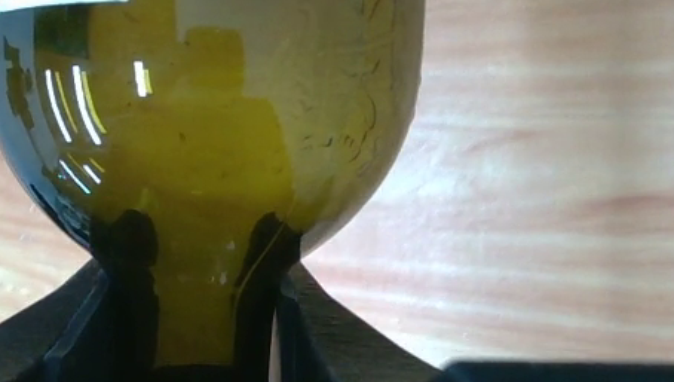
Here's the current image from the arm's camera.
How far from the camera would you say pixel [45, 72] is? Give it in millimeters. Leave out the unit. 78
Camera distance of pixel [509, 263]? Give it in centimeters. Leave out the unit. 25.3
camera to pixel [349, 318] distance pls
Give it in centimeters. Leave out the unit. 9.8
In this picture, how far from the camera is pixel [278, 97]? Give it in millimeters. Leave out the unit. 81
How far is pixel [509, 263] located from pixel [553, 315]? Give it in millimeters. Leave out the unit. 23
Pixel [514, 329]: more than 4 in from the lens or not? Yep
